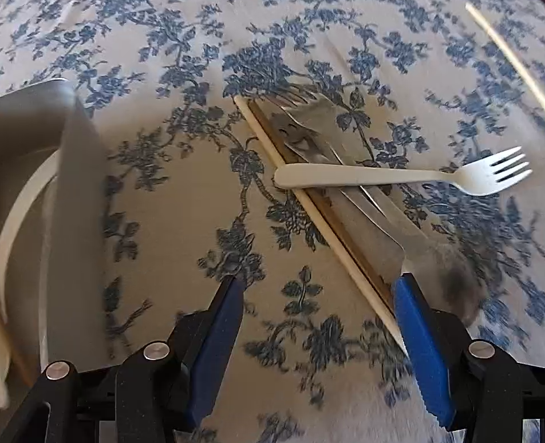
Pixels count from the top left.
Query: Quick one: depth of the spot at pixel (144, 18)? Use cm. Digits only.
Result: 26.9
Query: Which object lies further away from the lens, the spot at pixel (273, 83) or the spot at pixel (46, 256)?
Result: spot at pixel (273, 83)
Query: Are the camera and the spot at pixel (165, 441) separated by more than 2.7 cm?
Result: yes
